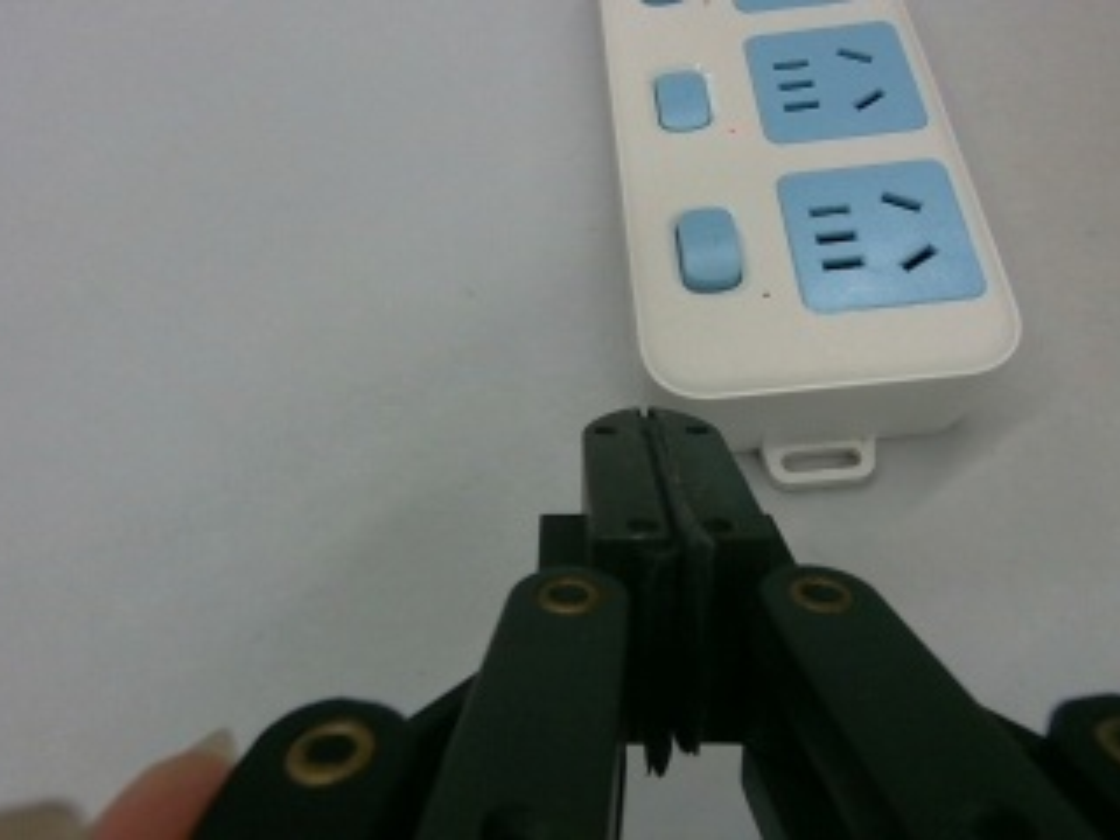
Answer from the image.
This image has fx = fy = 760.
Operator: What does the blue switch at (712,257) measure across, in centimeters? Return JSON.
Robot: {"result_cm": 1.2}
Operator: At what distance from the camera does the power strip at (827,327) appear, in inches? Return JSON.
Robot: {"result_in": 5.6}
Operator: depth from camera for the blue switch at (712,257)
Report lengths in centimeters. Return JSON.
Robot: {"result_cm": 14.8}
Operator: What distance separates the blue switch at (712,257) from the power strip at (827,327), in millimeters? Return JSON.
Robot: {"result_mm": 26}
